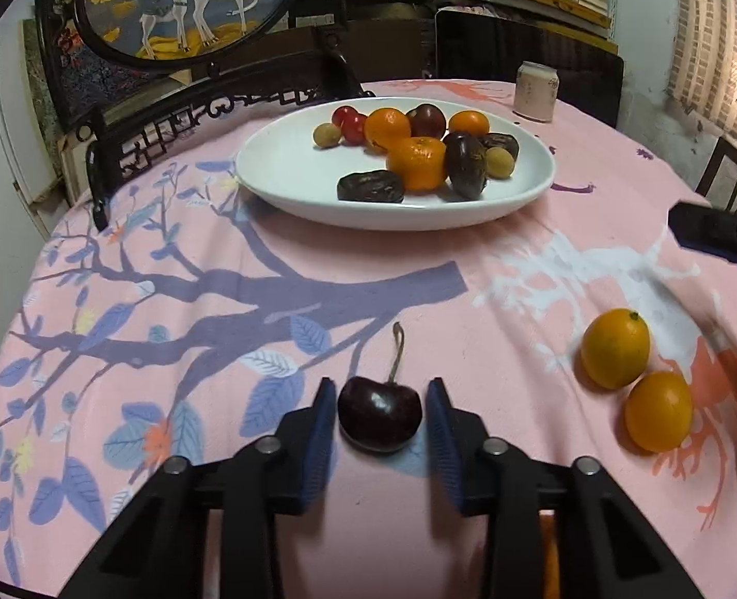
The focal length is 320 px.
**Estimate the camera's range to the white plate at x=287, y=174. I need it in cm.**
24.0

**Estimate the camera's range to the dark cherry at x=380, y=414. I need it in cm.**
10.1

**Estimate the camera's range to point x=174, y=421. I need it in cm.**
11.5

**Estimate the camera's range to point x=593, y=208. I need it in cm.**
21.3

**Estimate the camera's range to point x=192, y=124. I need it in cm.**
31.6

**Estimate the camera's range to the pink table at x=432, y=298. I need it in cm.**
15.9

